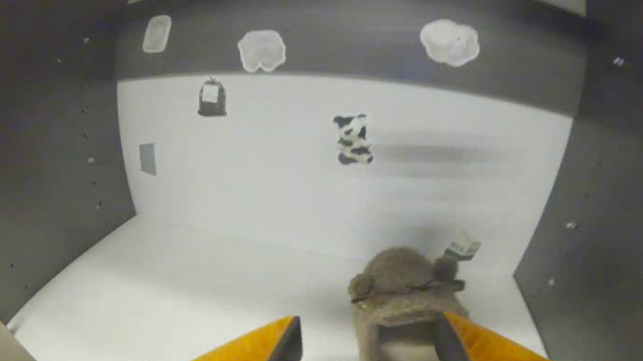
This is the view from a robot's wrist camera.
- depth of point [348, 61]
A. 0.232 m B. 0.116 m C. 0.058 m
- A
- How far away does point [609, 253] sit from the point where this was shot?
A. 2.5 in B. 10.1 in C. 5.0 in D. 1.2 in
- C
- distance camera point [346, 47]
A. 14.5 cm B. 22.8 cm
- B
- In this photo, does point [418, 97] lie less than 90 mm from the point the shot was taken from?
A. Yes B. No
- B
